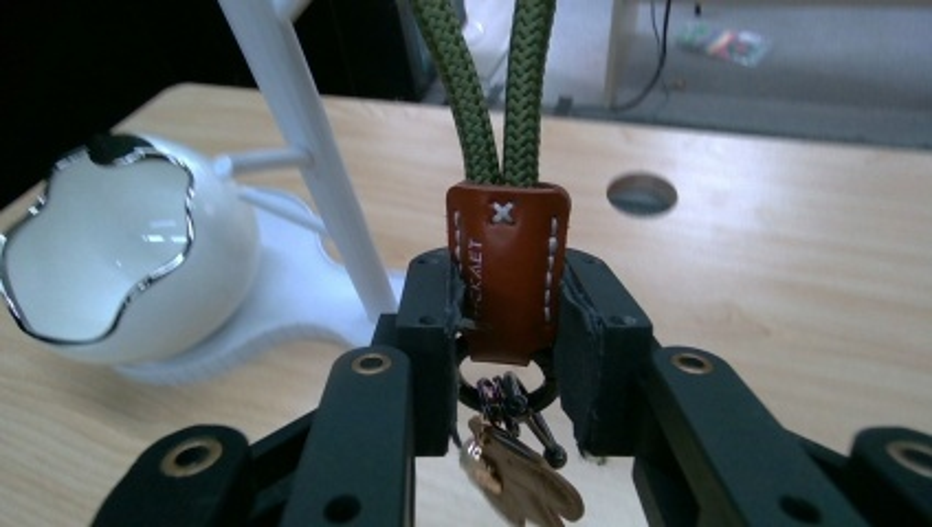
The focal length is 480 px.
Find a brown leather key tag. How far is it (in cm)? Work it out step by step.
Position in the image: (506, 220)
Edge pixels: (460, 273), (561, 276)
Apparent size = √((561 - 460)² + (276 - 273)²) = 101 px
True size ≈ 1.9 cm
Distance from the camera = focal length × true size / apparent size = 480 × 1.9 / 101 = 9.0 cm
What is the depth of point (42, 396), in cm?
30.0
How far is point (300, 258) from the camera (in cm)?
33.1
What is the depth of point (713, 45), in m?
1.752
